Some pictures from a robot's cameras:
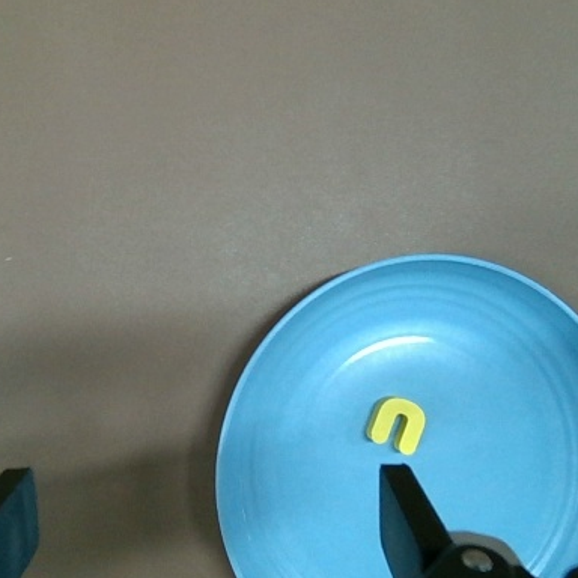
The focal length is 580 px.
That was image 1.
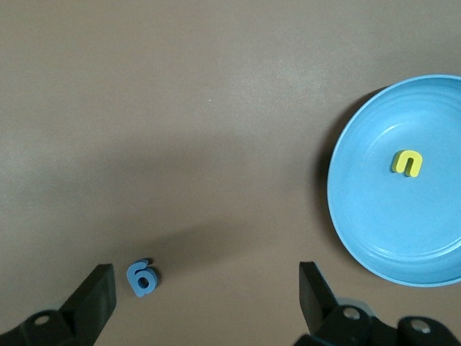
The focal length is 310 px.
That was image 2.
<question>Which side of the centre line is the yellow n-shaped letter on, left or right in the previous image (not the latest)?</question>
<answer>Right.</answer>
